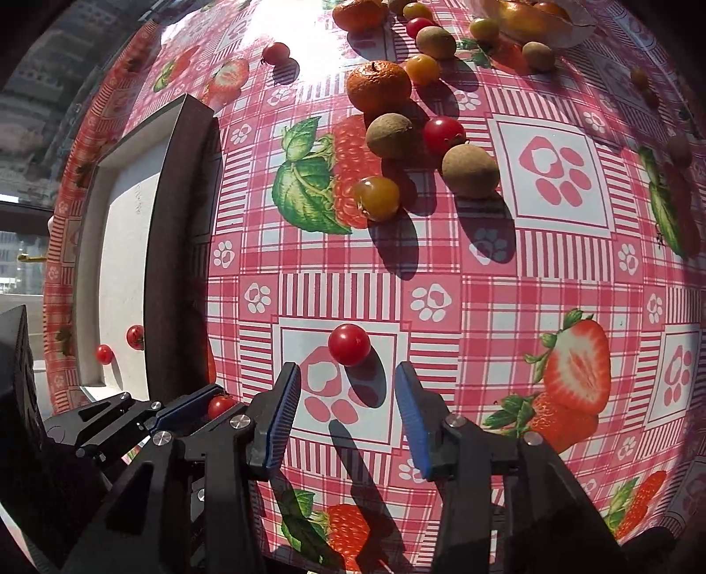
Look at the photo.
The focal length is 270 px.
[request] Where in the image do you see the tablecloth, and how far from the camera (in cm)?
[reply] (441, 264), 12 centimeters
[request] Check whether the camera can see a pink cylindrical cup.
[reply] no
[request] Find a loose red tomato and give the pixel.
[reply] (348, 345)
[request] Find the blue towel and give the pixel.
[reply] This photo doesn't show any blue towel.
